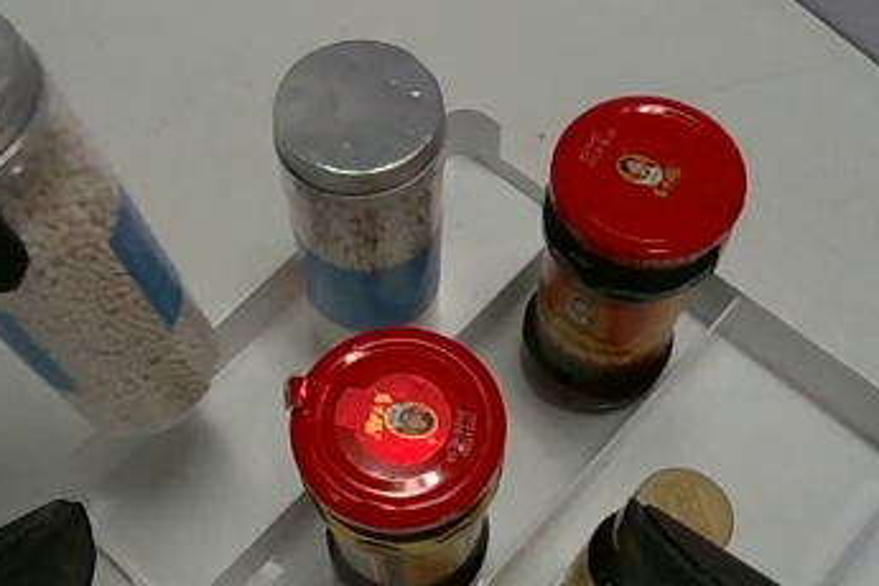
required lateral move for the white tray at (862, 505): right
end effector to the red-lidded jar at (398, 416) axial: 0.109 m
the red lid at (645, 179) distance from fingertips: 0.227 m
the white tray distance from viewpoint: 0.426 m
